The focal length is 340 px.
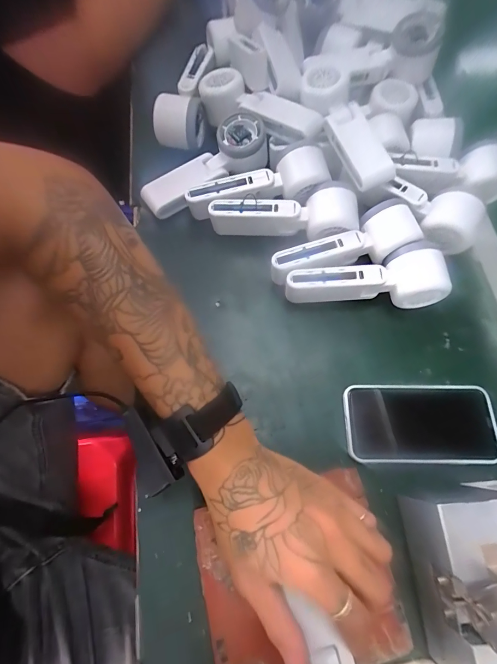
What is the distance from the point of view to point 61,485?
0.43 metres

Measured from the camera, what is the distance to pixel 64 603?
402 millimetres

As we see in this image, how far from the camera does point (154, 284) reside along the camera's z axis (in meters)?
0.26

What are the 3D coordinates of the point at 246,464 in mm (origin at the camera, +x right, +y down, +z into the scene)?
(-1, 98, 252)

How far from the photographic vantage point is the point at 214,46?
17.56 inches

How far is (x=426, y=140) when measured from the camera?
0.40m

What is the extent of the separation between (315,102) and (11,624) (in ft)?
2.17

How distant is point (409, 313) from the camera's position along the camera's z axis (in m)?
0.39

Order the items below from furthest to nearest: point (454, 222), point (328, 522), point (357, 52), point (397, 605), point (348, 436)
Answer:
1. point (357, 52)
2. point (454, 222)
3. point (348, 436)
4. point (397, 605)
5. point (328, 522)

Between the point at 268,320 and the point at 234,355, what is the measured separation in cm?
5.6

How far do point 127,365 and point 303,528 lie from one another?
0.16 m

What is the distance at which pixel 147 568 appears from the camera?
11.84 inches

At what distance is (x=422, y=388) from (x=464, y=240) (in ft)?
0.57

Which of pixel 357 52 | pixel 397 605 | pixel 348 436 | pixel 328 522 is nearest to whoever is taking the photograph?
pixel 328 522

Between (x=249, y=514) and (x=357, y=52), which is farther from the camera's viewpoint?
(x=357, y=52)

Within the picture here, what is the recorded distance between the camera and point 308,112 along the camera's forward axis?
398 mm

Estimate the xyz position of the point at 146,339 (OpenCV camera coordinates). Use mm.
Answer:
(-72, 5, 243)

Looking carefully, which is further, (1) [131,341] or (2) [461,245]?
(2) [461,245]

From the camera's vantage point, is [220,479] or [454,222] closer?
[220,479]

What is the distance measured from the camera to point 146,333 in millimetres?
243

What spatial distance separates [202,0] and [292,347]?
509 millimetres

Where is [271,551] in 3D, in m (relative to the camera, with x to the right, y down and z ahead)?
(0.014, 0.139, 0.217)

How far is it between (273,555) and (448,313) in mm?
315
